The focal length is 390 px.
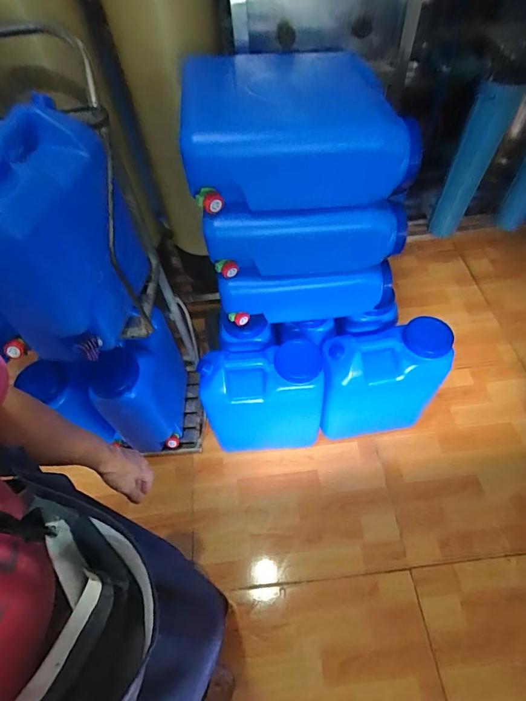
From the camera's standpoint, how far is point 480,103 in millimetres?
1192

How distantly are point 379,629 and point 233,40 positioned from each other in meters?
1.547

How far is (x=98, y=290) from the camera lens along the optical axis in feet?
2.529

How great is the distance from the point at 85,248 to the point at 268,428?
70.9 cm

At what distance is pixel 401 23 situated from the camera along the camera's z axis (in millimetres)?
929

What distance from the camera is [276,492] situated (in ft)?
4.212

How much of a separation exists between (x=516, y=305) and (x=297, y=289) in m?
1.488

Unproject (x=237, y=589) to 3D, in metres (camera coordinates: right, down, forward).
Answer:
(-0.076, 0.707, 1.154)

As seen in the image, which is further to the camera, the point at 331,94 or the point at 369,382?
the point at 369,382

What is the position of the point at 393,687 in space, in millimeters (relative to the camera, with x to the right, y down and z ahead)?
(330, 854, 989)

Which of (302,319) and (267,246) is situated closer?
(267,246)

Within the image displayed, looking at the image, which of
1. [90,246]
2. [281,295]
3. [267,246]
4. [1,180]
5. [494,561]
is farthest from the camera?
[494,561]

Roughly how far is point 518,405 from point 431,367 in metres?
0.662

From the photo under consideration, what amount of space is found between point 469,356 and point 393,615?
0.986m

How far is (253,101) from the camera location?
2.611 ft

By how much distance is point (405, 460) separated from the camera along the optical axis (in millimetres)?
1327

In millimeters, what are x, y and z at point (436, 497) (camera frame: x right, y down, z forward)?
(564, 477, 1271)

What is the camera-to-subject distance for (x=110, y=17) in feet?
3.333

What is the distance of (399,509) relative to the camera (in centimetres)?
123.4

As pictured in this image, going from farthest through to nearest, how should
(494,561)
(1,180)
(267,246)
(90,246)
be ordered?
(494,561) → (267,246) → (90,246) → (1,180)

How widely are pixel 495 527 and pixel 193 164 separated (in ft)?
4.345

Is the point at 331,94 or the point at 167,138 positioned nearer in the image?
the point at 331,94

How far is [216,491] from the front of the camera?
1.313 m
